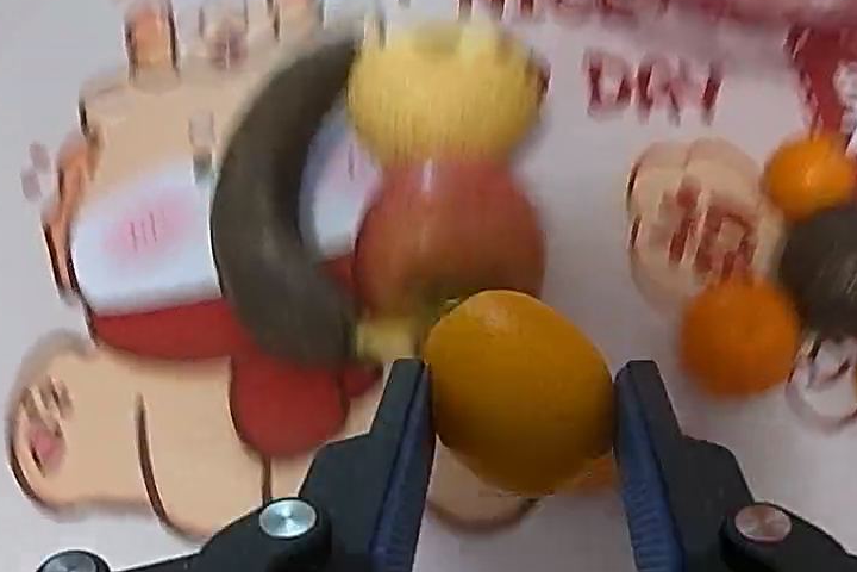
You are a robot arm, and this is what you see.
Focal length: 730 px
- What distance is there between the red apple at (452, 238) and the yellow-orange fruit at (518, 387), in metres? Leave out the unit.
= 0.11
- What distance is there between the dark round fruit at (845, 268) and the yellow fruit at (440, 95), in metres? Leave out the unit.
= 0.16
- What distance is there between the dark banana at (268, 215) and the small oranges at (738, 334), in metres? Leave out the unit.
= 0.17
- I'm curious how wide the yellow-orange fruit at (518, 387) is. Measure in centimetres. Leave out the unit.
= 4
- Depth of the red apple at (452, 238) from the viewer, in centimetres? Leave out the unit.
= 22
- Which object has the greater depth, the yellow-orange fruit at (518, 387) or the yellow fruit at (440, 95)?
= yellow fruit
